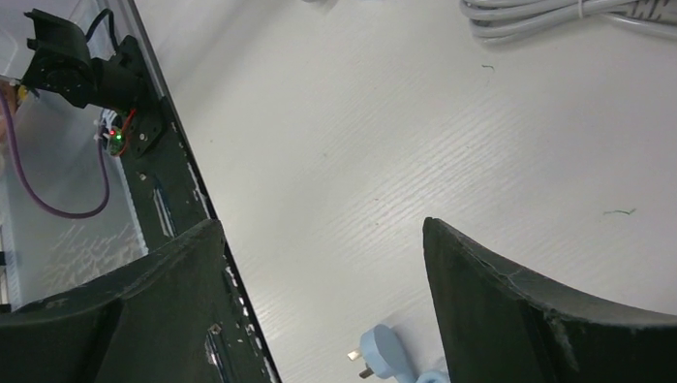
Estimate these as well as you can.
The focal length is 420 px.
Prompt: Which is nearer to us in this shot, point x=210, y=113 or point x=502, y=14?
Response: Point x=502, y=14.

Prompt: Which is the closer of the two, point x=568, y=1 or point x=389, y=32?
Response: Point x=568, y=1.

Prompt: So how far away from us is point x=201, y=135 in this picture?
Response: The depth is 497 millimeters.

